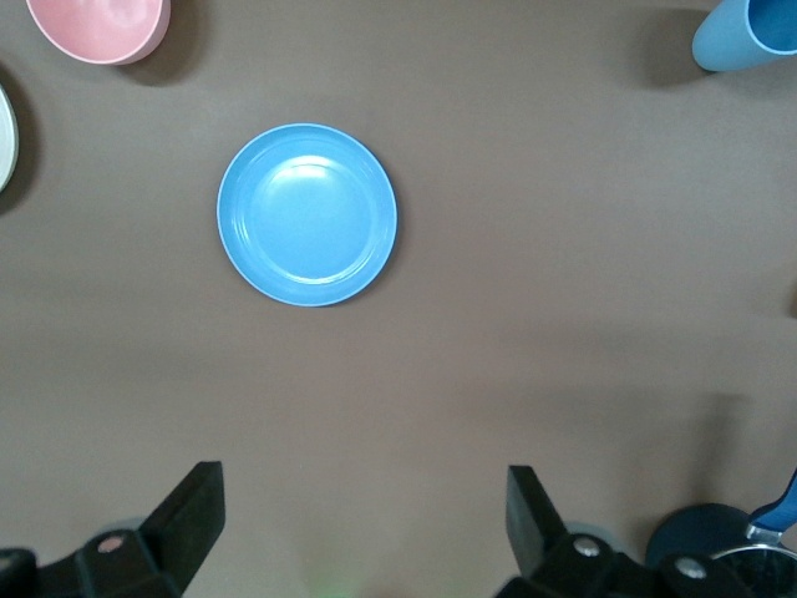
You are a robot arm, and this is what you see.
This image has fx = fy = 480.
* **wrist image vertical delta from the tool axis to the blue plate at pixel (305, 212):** up: 11.5 centimetres
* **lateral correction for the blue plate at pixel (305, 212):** left
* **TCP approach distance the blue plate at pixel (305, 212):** 39.7 centimetres
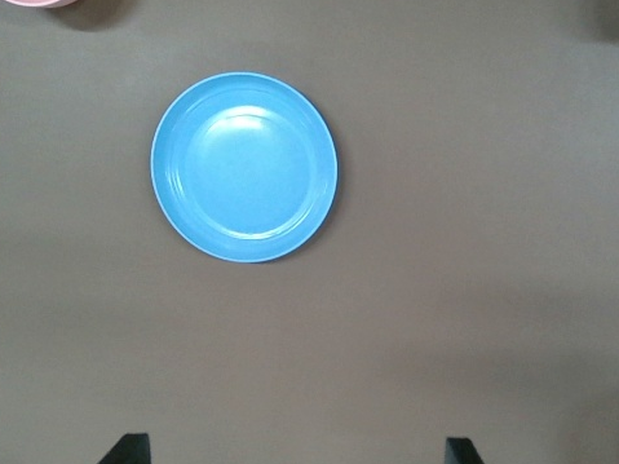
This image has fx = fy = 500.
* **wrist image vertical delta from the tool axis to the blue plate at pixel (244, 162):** up: 12.9 centimetres
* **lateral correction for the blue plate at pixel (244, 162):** left
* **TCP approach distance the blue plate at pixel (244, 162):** 39.9 centimetres
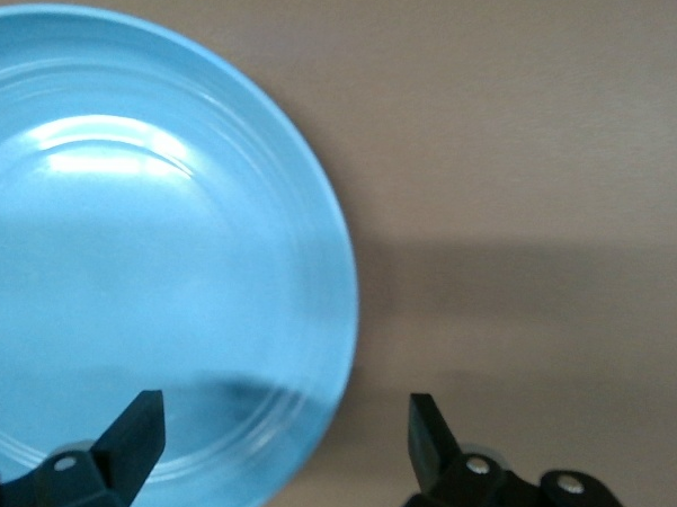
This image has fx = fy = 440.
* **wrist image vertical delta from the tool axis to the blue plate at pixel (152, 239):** up: 6.2 centimetres
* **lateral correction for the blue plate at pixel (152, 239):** left
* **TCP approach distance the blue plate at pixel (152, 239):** 1.1 centimetres
